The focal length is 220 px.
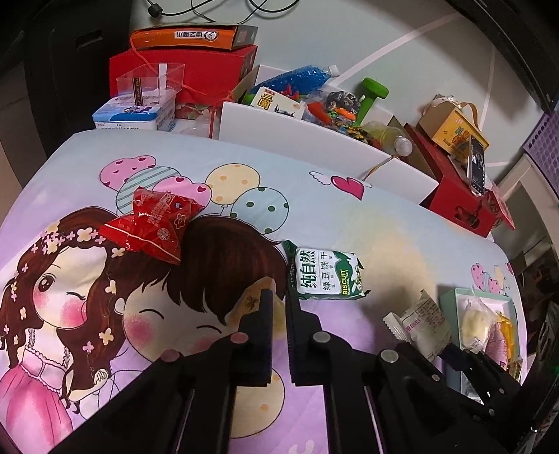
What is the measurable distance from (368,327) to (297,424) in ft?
0.368

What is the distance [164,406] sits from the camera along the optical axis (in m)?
0.039

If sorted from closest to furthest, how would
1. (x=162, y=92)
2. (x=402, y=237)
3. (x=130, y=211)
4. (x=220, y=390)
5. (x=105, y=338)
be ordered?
(x=220, y=390)
(x=105, y=338)
(x=130, y=211)
(x=402, y=237)
(x=162, y=92)

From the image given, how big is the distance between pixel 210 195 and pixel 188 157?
0.070 metres

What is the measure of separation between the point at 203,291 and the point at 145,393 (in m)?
0.123

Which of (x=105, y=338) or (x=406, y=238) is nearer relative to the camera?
(x=105, y=338)

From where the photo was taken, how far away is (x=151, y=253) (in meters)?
0.143

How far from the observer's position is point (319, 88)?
19.26 inches

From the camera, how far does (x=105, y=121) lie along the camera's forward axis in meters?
0.262

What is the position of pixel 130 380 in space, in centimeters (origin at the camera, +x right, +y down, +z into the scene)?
(-10.9, 11.0, 10.3)

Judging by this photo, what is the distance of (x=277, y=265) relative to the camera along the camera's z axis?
196mm

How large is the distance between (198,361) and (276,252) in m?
0.148

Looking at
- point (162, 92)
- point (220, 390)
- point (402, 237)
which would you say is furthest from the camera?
point (162, 92)

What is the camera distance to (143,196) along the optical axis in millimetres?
162

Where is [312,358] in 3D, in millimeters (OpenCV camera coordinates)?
(12, 47, 68)

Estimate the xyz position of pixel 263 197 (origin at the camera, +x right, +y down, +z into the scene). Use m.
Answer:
(-0.017, -0.031, 0.237)

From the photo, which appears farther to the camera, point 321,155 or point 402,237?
point 321,155

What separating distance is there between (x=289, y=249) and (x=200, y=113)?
38.3 centimetres

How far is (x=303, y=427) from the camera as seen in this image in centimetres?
11.7

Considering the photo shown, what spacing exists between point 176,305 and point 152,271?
35mm

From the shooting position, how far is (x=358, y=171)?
34.6 cm

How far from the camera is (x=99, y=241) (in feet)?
0.493

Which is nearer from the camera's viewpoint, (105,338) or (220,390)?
(220,390)
